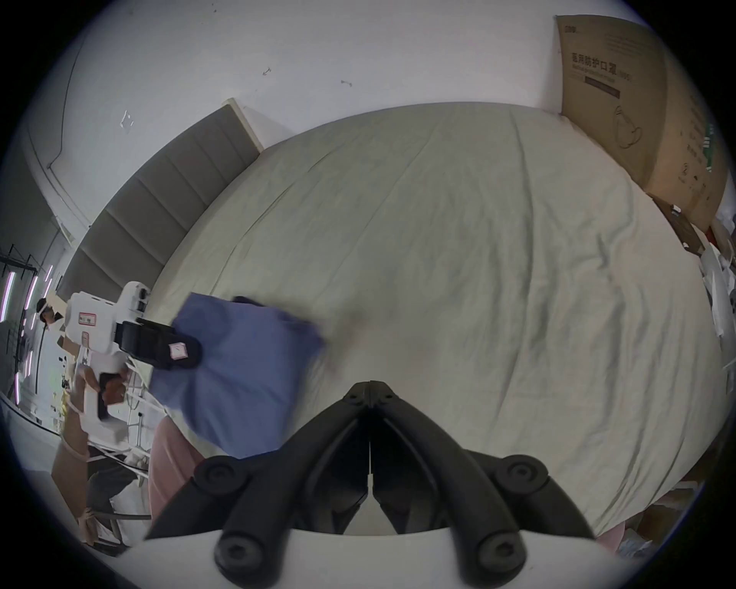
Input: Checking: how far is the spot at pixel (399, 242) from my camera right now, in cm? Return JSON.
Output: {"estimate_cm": 26.7}
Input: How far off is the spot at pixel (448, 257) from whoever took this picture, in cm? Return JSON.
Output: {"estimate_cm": 23.5}
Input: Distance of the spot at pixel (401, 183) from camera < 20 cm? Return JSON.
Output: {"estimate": false}
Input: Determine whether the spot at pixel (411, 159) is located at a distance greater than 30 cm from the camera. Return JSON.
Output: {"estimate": true}
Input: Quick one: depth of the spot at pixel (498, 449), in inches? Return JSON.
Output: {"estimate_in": 5.0}
